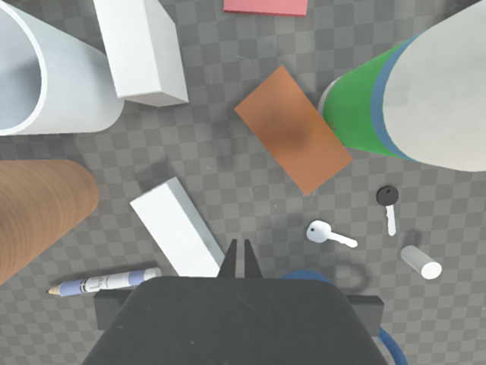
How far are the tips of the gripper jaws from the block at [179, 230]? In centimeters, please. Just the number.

6.7

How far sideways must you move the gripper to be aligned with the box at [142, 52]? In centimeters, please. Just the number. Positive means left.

+5.9

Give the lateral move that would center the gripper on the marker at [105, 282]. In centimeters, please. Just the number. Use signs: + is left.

+14.5

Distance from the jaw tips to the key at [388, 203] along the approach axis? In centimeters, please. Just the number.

5.6

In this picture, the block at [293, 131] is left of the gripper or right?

right

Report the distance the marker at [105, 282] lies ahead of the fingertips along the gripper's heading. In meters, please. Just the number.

0.055

